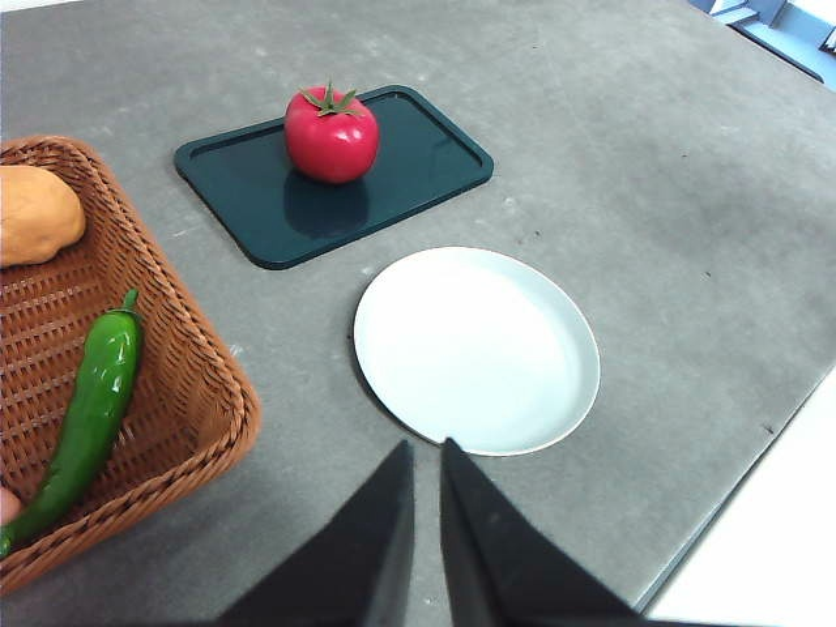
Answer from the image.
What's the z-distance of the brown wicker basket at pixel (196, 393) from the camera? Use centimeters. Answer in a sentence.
The brown wicker basket at pixel (196, 393) sits 35.5 centimeters from the camera.
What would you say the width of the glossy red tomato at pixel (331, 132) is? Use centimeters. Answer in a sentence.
To fit around the glossy red tomato at pixel (331, 132), the fingers should spread 8.0 centimeters.
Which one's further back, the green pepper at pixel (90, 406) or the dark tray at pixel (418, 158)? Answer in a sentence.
Of the two, the green pepper at pixel (90, 406) and the dark tray at pixel (418, 158), the farther is the dark tray.
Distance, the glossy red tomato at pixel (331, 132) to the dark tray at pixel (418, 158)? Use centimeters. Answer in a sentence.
The Euclidean distance from the glossy red tomato at pixel (331, 132) to the dark tray at pixel (418, 158) measures 12.0 centimeters.
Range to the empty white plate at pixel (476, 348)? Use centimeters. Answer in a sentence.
The camera sees the empty white plate at pixel (476, 348) at a depth of 45.7 centimeters.
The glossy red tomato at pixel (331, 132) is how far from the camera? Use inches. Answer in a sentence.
The glossy red tomato at pixel (331, 132) sits 19.4 inches from the camera.
